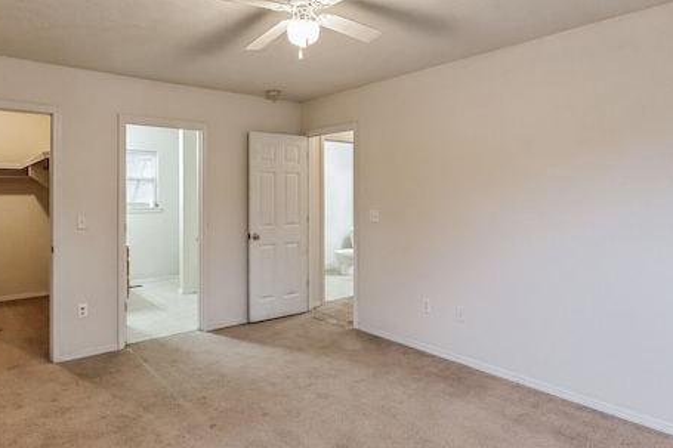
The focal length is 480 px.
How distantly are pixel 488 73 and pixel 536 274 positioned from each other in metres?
1.47

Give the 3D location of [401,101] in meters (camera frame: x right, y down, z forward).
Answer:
(0.55, -1.07, 4.19)

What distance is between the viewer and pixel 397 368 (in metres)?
3.65

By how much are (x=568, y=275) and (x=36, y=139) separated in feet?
19.4

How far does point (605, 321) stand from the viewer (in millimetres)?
3077

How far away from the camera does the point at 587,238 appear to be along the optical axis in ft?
10.3

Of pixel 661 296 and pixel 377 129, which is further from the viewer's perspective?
pixel 377 129

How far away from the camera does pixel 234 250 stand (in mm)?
4700

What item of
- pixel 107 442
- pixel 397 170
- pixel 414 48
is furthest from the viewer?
pixel 397 170

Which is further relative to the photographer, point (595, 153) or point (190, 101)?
point (190, 101)

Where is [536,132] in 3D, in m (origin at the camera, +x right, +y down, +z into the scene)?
(1.32, -0.62, 3.35)

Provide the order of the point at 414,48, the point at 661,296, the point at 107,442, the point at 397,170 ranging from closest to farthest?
the point at 107,442, the point at 661,296, the point at 414,48, the point at 397,170

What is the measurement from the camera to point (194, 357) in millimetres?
3762

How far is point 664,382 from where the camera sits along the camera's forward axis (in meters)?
2.87

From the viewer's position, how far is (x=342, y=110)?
474cm

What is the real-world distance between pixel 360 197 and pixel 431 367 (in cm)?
168

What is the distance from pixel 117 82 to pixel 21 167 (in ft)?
7.92

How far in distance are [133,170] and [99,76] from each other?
339 cm

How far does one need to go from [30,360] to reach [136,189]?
3.82 metres

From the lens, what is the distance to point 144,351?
3.87 metres

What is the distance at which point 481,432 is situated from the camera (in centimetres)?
274

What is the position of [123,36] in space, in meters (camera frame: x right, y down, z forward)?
(-1.37, -1.21, 2.92)
